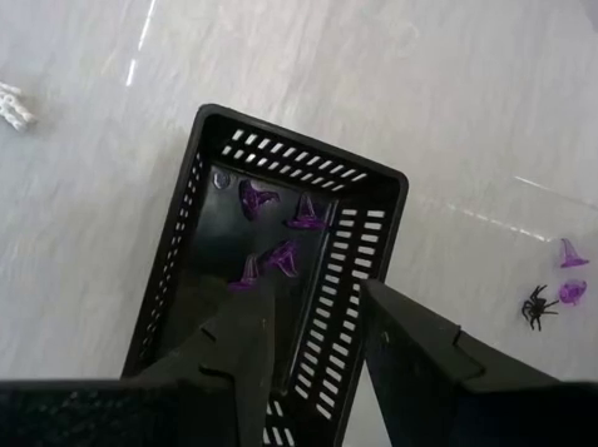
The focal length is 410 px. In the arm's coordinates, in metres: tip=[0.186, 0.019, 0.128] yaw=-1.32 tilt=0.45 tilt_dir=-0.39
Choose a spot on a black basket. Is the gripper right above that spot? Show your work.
Black basket: at (241, 148)
Where the gripper would land: (238, 259)
Error right in the image ≈ -0.002 m
Error up in the image ≈ 0.060 m
Image right, in the arm's axes = (cos(yaw), sin(yaw)) = (cos(-1.32), sin(-1.32)) = (0.248, -0.969)
Image up, in the arm's axes = (-sin(yaw), cos(yaw)) = (0.969, 0.248)
Move = error right * image right + error up * image up = -0.002 * (0.248, -0.969) + 0.060 * (0.969, 0.248) = (0.058, 0.017) m
New position = tip + move = (0.186, 0.019) + (0.058, 0.017) = (0.244, 0.036) m
Length of the move = sqrt(0.058^2 + 0.017^2) = 0.060 m
Lined up (within 0.02 m)? 0.060 >= 0.02, so no
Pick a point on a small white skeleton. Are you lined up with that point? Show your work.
Small white skeleton: at (0, 95)
Where the gripper would land: (238, 259)
Error right in the image ≈ -0.117 m
Error up in the image ≈ 0.084 m
Image right, in the arm's axes = (cos(yaw), sin(yaw)) = (cos(-1.32), sin(-1.32)) = (0.248, -0.969)
Image up, in the arm's axes = (-sin(yaw), cos(yaw)) = (0.969, 0.248)
Move = error right * image right + error up * image up = -0.117 * (0.248, -0.969) + 0.084 * (0.969, 0.248) = (0.052, 0.134) m
New position = tip + move = (0.186, 0.019) + (0.052, 0.134) = (0.238, 0.153) m
Length of the move = sqrt(0.052^2 + 0.134^2) = 0.144 m
Lined up (within 0.02 m)? 0.144 >= 0.02, so no
